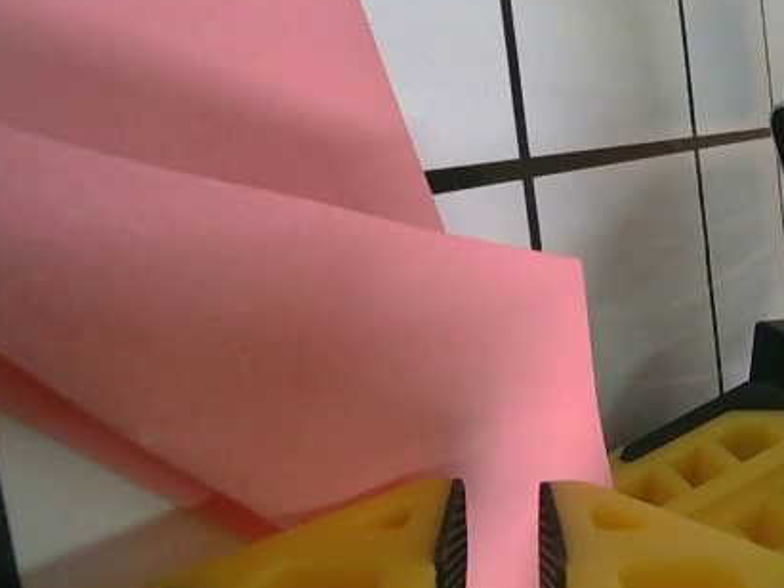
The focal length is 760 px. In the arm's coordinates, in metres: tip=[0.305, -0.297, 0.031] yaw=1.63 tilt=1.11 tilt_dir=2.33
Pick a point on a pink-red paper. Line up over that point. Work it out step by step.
Pink-red paper: pixel (166, 243)
Spot straight below the gripper: (368, 495)
Gap right in the image ≈ -0.038 m
Gap up in the image ≈ 0.030 m
Image right, in the arm's axes = (cos(yaw), sin(yaw)) = (cos(1.63), sin(1.63)) = (-0.059, 0.998)
Image up, in the arm's axes = (-sin(yaw), cos(yaw)) = (-0.998, -0.059)
Move = gap right × image right + gap up × image up = -0.038 × (-0.059, 0.998) + 0.030 × (-0.998, -0.059) = (-0.028, -0.040) m
Target = tip + move = (0.305, -0.297) + (-0.028, -0.040) = (0.277, -0.337) m
Length of the move = √((-0.028)² + (-0.040)²) = 0.049 m
Lined up before moving (within 0.02 m)? 0.049 ≥ 0.02, so no
